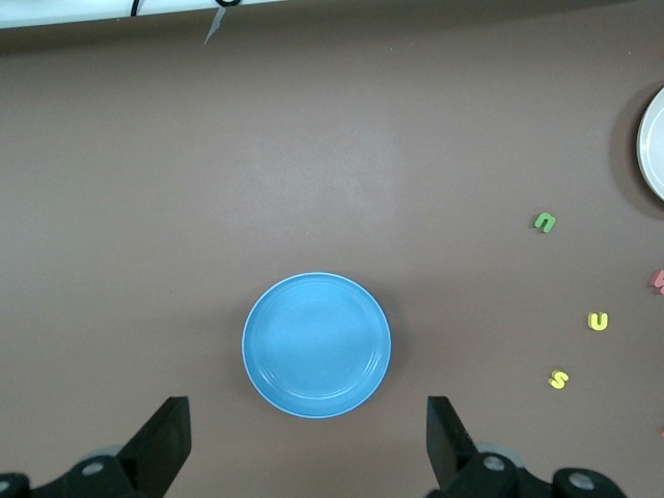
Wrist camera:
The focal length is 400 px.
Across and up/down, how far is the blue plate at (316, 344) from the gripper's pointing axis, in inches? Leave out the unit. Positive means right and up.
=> [-0.6, -3.8]
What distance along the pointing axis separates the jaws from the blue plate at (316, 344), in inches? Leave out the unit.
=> 15.0
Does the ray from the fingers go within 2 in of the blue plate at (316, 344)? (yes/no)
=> No
